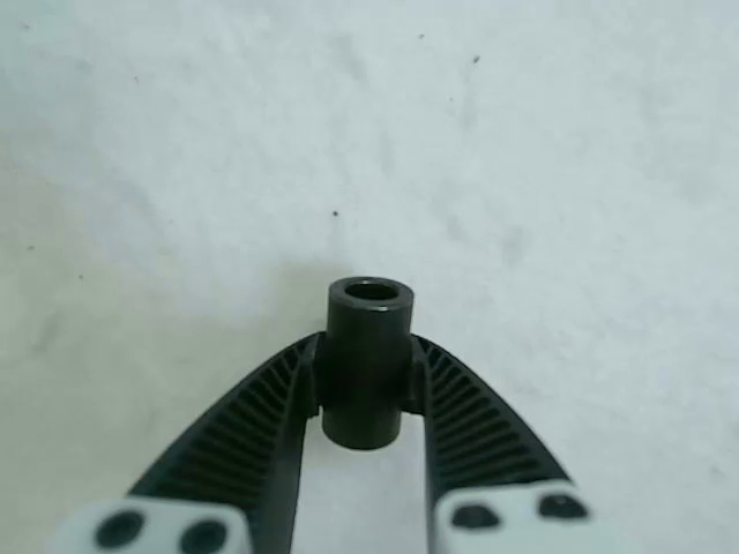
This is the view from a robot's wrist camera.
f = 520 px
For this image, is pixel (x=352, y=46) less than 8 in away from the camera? yes
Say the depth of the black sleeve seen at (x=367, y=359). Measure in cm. 11.3 cm
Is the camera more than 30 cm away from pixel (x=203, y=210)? no
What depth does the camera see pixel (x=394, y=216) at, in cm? 13.3 cm
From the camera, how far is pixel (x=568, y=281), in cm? 13.6 cm
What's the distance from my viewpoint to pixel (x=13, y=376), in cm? 13.8 cm
